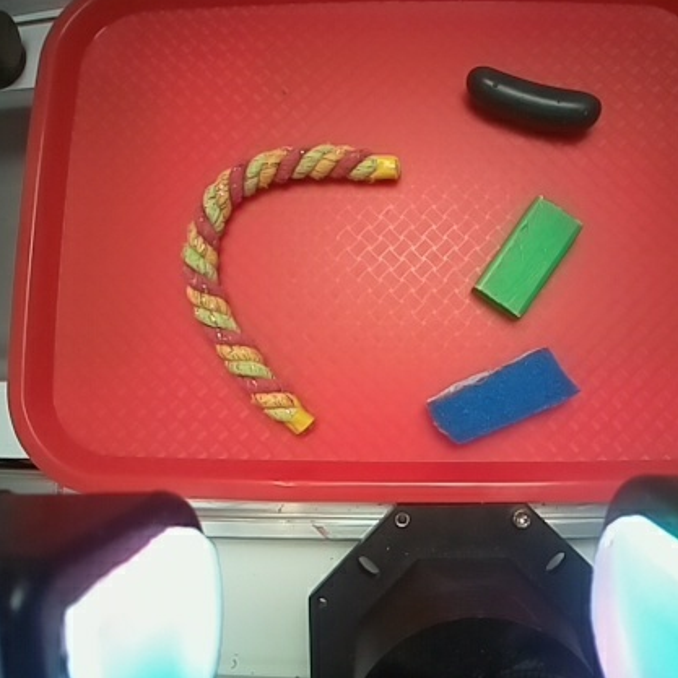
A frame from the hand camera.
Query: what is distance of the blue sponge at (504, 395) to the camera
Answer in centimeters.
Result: Roughly 27.3 centimeters.
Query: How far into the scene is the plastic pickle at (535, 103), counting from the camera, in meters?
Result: Roughly 0.287 meters.
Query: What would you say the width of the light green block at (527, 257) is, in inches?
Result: Roughly 1.2 inches.
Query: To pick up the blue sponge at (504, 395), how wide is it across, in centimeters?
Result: Roughly 2.9 centimeters.
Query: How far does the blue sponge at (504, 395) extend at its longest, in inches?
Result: Roughly 2.8 inches.
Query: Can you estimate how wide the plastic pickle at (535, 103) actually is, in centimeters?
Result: Roughly 2.1 centimeters.
